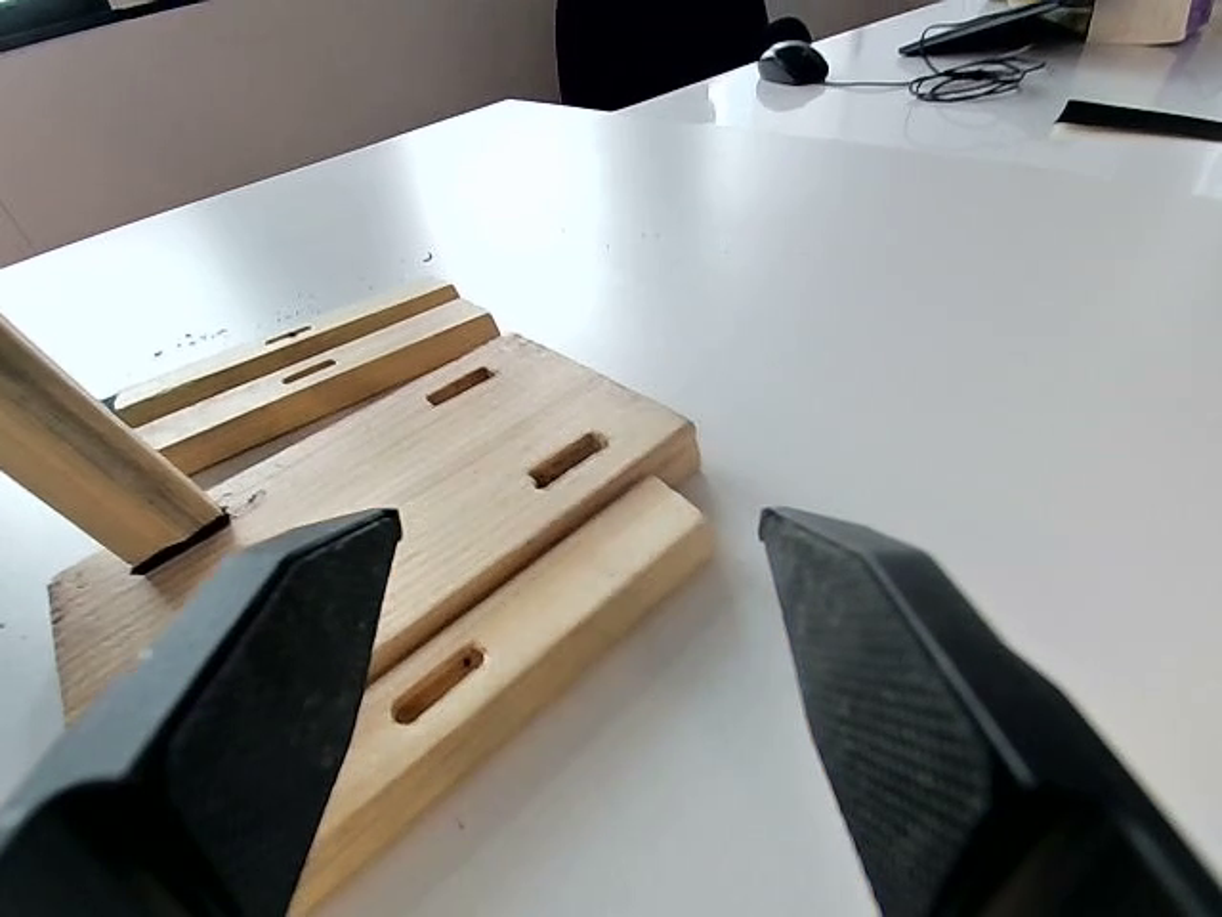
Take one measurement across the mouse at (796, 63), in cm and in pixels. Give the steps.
Actual span ≈ 8.3 cm
Edges: (758, 63), (825, 63)
Span in pixels = 825 - 758 = 67 px
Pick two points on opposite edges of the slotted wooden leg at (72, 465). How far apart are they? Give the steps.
Actual span ≈ 3.5 cm
Edges: (43, 500), (115, 416)
Span in pixels = sqrt((115 - 43)^2 + (500 - 416)^2) = 111 px
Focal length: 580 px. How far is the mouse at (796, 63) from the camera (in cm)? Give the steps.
Distance from the camera = focal length * actual span / span in pixels = 580 * 8.3 / 67 = 71.9 cm
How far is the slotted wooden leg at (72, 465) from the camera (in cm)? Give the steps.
Distance from the camera = focal length * actual span / span in pixels = 580 * 3.5 / 111 = 18.3 cm
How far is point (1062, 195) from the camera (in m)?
0.384
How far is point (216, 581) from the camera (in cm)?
7.1
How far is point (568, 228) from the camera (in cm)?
48.1
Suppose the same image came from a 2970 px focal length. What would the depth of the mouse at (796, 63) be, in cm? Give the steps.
Distance from the camera = focal length * actual span / span in pixels = 2970 * 8.3 / 67 = 367.9 cm
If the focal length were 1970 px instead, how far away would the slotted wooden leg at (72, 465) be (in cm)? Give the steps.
Distance from the camera = focal length * actual span / span in pixels = 1970 * 3.5 / 111 = 62.1 cm
